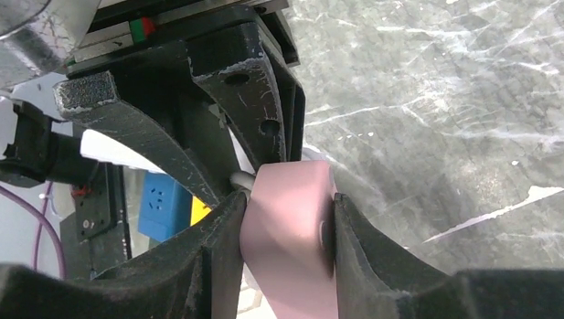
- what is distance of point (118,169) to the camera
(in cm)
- Approx. 54 centimetres.
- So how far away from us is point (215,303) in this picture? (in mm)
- Approx. 92 millimetres.
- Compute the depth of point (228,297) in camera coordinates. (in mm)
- Approx. 109 millimetres.
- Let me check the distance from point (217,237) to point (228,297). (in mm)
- Approx. 21 millimetres.
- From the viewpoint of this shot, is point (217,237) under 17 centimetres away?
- Yes.
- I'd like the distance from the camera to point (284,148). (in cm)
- Approx. 16 centimetres.
